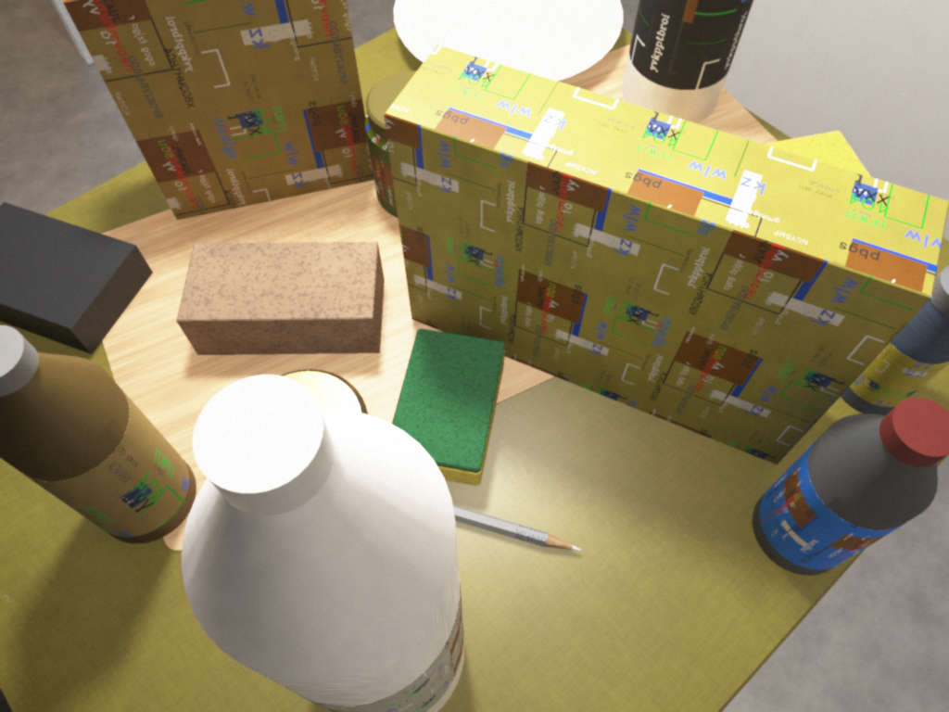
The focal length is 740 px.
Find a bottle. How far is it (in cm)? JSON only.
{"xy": [89, 443], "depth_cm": 36.6}
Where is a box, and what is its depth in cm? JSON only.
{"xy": [651, 250], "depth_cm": 38.3}
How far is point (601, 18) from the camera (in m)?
0.713
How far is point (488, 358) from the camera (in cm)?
50.5
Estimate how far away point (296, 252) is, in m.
0.530
